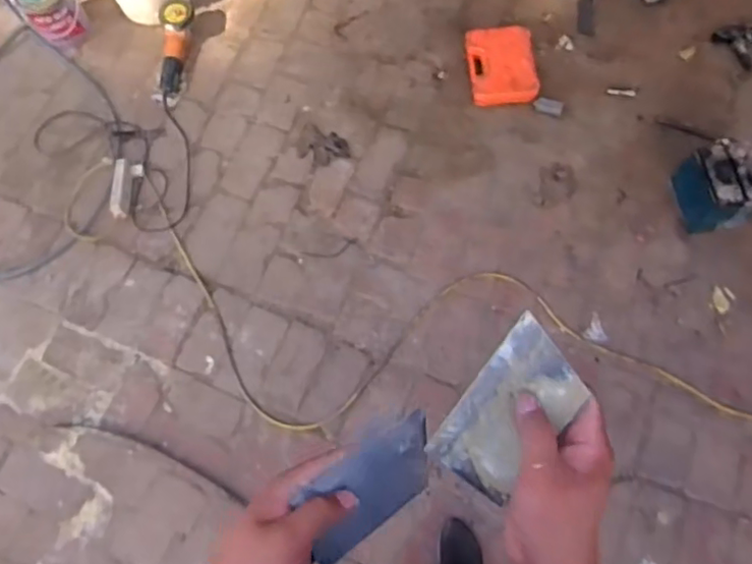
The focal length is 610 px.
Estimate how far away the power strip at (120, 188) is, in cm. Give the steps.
Opposite edges: (124, 158), (117, 219)
Physical span ≈ 17.2 cm
Apparent span = √((124 − 117)² + (219 − 158)²) = 61 px
Depth = focal length × physical span / apparent span = 610 × 17.2 / 61 = 172.0 cm
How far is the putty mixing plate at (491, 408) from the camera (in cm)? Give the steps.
Opposite edges: (560, 350), (463, 481)
Physical span ≈ 12.5 cm
Apparent span = √((560 − 463)² + (481 − 350)²) = 163 px
Depth = focal length × physical span / apparent span = 610 × 12.5 / 163 = 46.8 cm
